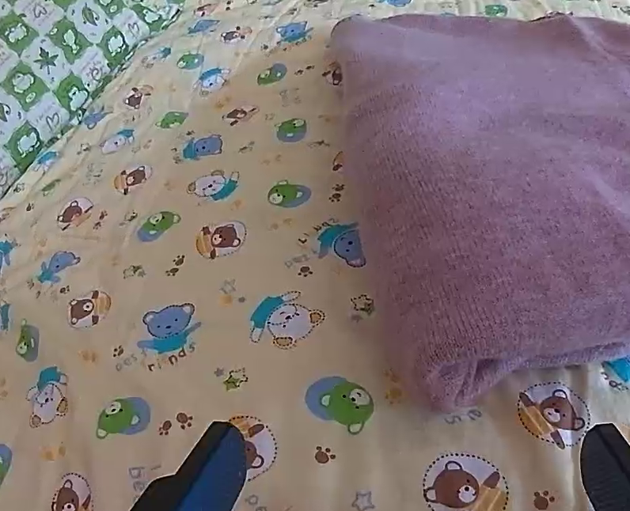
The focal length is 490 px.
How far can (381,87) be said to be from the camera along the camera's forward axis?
9.25 inches

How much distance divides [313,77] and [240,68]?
0.071 m

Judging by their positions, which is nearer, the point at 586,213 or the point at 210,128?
the point at 586,213

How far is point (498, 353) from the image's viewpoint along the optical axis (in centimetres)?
13.8

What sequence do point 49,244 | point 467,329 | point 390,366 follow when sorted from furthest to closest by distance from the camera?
point 49,244 > point 390,366 > point 467,329

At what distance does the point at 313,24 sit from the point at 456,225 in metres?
0.325

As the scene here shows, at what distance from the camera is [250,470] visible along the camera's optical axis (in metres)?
0.170

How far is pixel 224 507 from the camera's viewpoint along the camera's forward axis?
97 mm

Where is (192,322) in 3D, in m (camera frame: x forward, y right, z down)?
(0.229, -0.060, 0.031)

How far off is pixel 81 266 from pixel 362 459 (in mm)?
205

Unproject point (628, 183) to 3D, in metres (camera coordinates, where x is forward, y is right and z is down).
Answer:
(0.161, 0.121, -0.031)

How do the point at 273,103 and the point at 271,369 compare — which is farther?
the point at 273,103

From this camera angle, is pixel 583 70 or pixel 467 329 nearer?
pixel 467 329

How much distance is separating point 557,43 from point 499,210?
0.589ft

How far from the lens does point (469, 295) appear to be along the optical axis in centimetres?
14.6

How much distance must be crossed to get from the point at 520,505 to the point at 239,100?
33.0 cm

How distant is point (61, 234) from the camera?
29.9 cm

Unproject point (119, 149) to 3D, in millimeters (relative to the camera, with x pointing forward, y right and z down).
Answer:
(351, -155, -83)

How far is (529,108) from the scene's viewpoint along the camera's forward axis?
0.677ft

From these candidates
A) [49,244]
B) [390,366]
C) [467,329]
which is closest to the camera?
[467,329]

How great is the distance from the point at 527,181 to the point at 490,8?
0.315 m

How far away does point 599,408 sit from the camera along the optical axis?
0.518 feet

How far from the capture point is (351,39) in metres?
0.311
